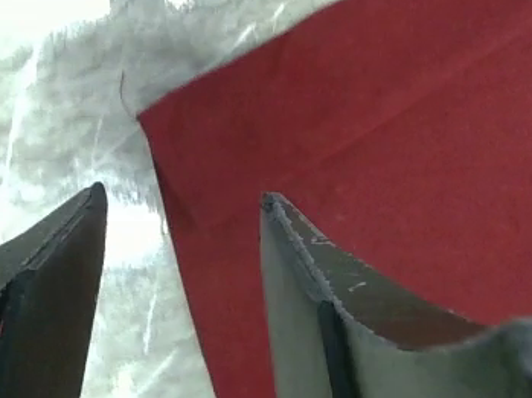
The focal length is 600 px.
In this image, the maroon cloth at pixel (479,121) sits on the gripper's right.
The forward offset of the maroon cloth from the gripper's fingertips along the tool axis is 9.8cm.
